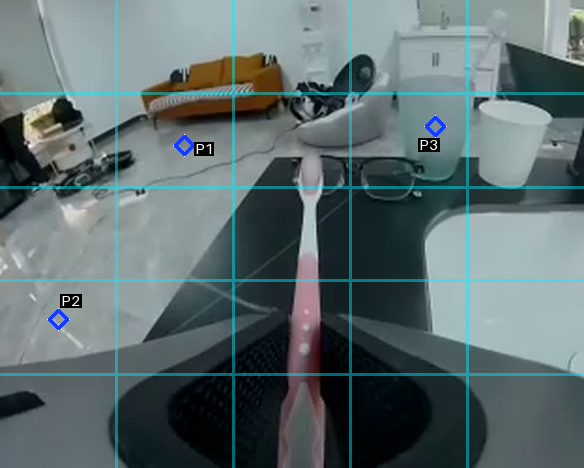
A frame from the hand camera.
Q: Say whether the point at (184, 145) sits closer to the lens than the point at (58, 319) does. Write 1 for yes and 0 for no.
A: 0
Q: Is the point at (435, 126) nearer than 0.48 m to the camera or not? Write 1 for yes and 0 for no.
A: 1
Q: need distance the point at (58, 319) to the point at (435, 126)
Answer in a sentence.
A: The point at (435, 126) lies at a distance from the point at (58, 319) of about 1.70 m.
